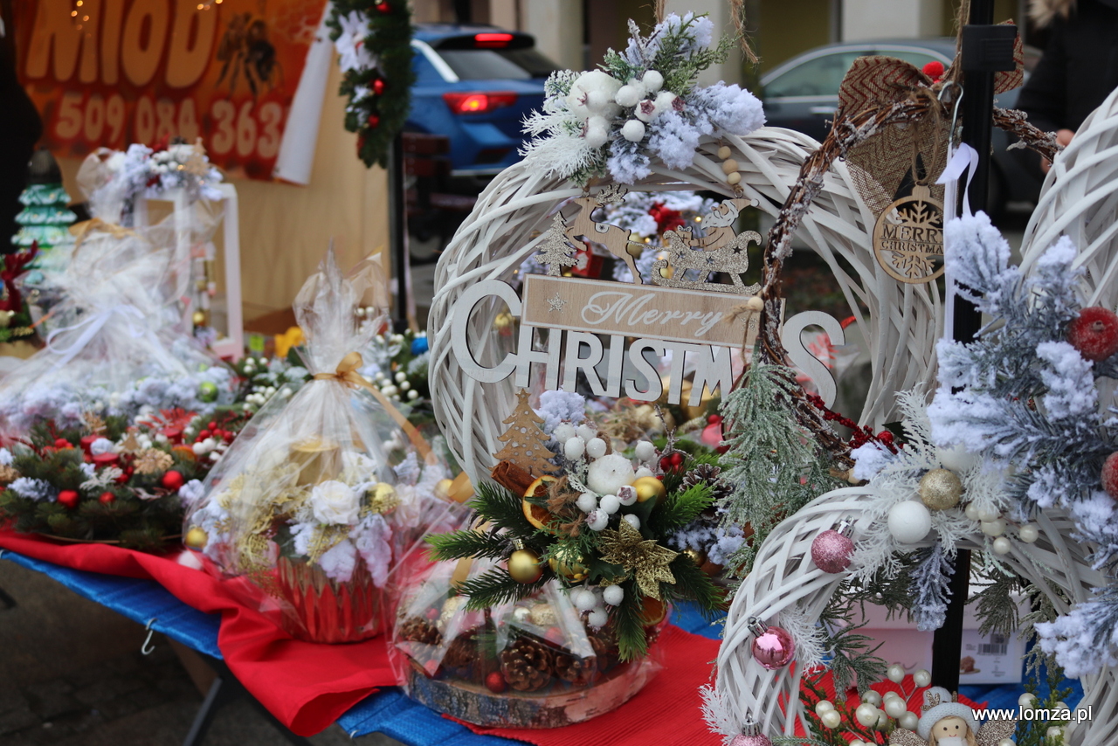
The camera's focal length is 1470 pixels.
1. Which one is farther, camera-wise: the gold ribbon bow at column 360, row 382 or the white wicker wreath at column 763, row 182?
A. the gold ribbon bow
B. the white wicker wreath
A. the gold ribbon bow
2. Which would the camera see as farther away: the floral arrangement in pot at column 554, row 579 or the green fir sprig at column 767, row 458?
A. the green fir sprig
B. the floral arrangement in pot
B. the floral arrangement in pot
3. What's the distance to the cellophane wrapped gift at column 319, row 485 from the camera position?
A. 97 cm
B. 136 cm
B. 136 cm
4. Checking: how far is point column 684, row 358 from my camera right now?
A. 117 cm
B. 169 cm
A. 117 cm
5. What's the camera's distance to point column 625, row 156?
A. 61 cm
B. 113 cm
B. 113 cm
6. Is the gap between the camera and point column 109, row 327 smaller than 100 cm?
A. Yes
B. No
B. No
